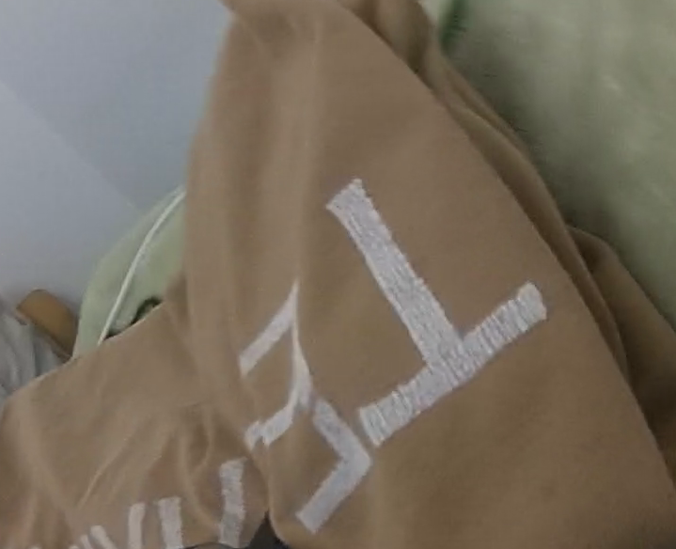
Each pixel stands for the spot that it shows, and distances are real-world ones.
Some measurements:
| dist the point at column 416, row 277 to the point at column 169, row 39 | 74.6 cm |
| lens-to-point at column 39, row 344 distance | 121.7 cm |
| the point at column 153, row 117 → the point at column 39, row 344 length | 50.6 cm |
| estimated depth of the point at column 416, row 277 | 9.5 cm |
